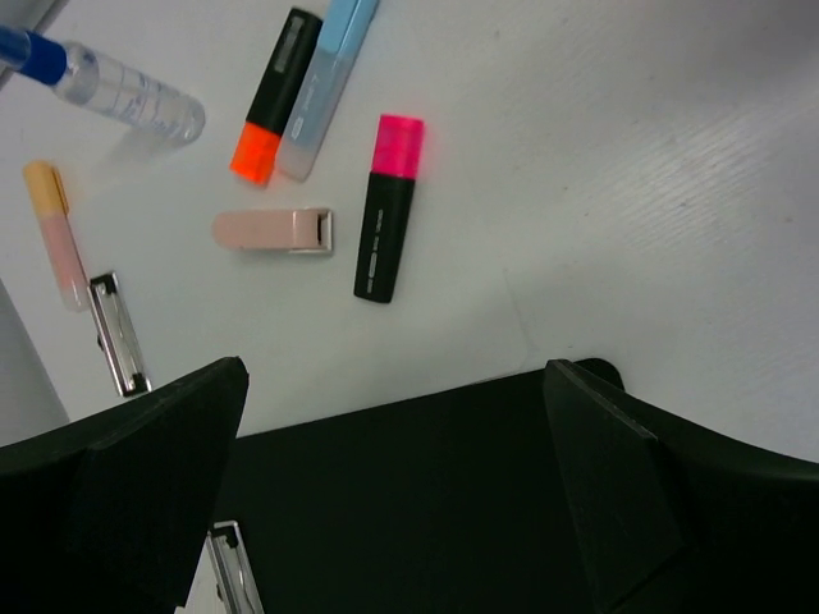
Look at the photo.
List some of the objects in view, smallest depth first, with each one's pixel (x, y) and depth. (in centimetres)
clear bottle: [78, 74], 25.3 cm
pink and black highlighter: [397, 152], 27.3 cm
light blue highlighter: [346, 23], 27.5 cm
black mat: [452, 502], 29.4 cm
orange and black highlighter: [254, 159], 30.5 cm
metal clip: [237, 587], 36.2 cm
pink and yellow highlighter: [50, 205], 37.8 cm
metal clip: [117, 337], 38.2 cm

